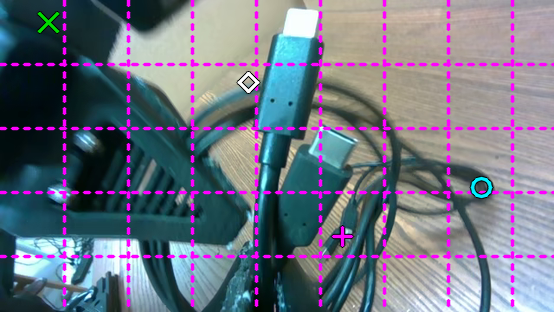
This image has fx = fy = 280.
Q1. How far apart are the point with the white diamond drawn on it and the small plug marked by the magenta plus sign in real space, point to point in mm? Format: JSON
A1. {"estimate_mm": 522}

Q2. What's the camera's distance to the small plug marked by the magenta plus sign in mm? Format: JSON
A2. {"estimate_mm": 309}

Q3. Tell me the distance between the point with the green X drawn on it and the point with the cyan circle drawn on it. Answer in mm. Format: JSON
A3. {"estimate_mm": 340}

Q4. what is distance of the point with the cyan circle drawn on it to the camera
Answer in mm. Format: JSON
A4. {"estimate_mm": 274}

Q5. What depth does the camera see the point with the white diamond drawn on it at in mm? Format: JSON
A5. {"estimate_mm": 728}

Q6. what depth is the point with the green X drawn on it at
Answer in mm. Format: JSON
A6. {"estimate_mm": 92}

